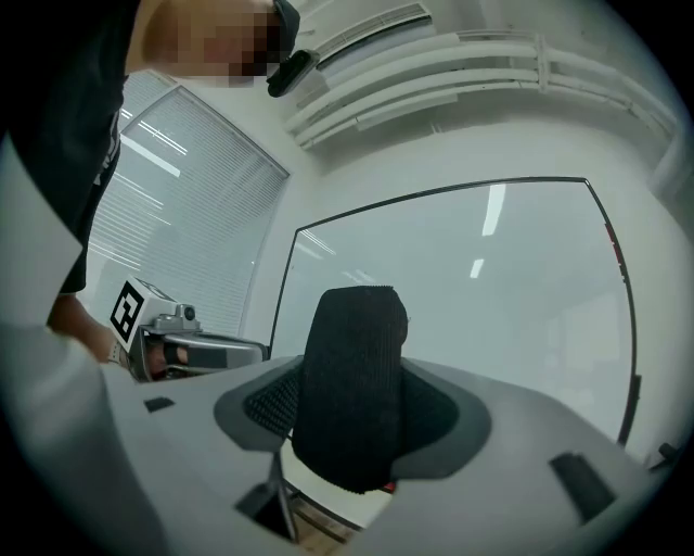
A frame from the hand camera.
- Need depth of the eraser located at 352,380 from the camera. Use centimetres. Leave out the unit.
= 9.0
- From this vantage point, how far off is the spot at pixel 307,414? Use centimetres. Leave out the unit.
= 8.3
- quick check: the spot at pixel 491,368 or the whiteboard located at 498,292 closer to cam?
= spot at pixel 491,368
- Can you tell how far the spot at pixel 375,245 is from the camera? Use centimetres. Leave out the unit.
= 51.9
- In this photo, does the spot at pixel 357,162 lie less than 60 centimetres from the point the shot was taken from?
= no
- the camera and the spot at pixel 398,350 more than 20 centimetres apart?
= no
